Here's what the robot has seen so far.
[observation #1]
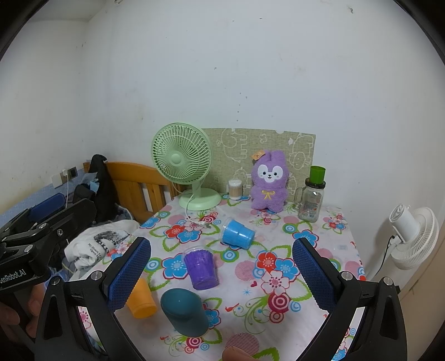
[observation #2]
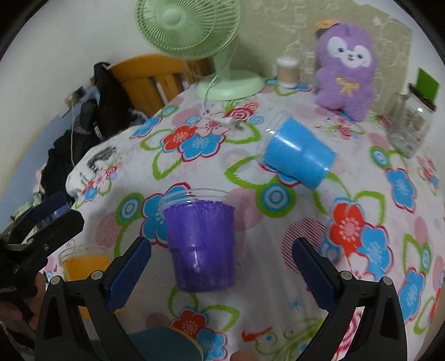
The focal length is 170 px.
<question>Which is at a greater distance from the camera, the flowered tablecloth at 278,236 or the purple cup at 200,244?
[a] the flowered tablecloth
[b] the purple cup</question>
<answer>[a]</answer>
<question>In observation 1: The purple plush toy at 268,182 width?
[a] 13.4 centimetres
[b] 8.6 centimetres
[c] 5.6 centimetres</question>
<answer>[a]</answer>
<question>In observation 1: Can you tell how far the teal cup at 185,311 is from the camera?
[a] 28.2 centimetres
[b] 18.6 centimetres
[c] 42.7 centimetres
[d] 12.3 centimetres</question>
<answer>[b]</answer>
